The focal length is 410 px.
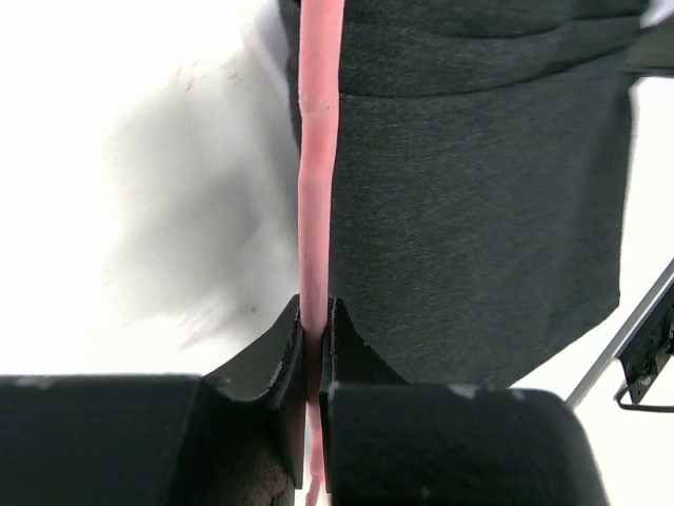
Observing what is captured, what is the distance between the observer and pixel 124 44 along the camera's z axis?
0.16 metres

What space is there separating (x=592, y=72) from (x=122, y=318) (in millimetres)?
308

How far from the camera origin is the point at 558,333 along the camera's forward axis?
34.2 centimetres

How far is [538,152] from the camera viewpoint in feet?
0.85

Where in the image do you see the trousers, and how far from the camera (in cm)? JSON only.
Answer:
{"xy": [474, 200], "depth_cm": 23.9}

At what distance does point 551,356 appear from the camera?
350 millimetres

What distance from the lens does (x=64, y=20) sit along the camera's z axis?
0.15m

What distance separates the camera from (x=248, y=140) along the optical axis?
0.638 feet

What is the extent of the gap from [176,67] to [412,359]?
7.75 inches

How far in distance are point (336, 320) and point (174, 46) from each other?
138mm

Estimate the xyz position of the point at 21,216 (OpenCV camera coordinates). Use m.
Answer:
(-0.120, -0.015, 0.156)

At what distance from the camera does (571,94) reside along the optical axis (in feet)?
0.85

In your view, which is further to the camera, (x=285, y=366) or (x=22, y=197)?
(x=22, y=197)

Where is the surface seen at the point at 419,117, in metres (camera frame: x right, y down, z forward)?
(0.041, -0.067, 0.200)

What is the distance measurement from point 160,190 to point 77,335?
71mm

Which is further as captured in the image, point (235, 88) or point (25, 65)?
point (235, 88)

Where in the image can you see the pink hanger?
[317,169]

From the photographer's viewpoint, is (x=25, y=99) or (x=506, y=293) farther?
(x=506, y=293)

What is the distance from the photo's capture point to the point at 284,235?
21.2 cm
